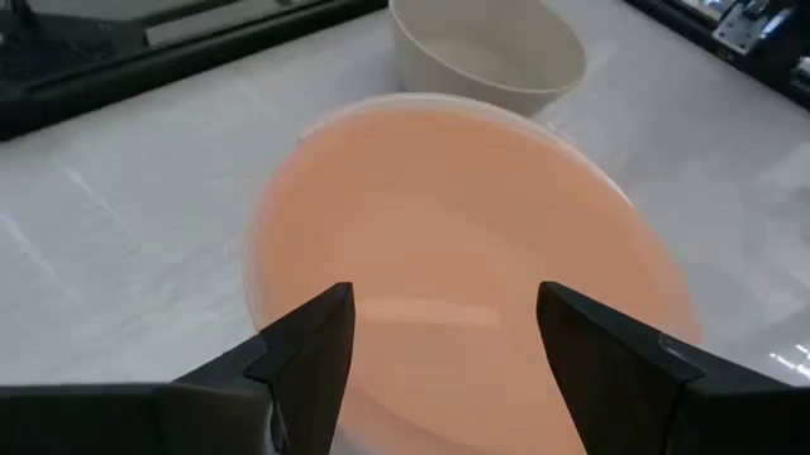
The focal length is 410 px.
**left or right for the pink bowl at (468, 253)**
Right

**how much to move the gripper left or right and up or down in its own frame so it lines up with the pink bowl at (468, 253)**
Right: 2.4 cm; down: 3.8 cm

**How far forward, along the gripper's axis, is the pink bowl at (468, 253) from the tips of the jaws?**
Approximately 12.4 cm

